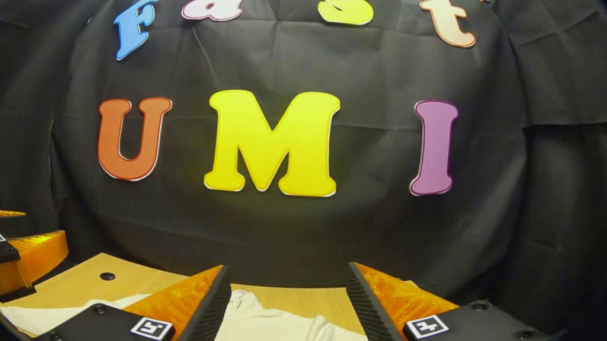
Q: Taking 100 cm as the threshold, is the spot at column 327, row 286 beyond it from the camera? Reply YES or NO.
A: NO.
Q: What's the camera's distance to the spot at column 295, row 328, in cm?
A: The distance from the camera to the spot at column 295, row 328 is 47.4 cm.
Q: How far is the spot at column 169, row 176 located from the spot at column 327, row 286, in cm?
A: Straight-line distance, the spot at column 169, row 176 to the spot at column 327, row 286: 62.0 cm.
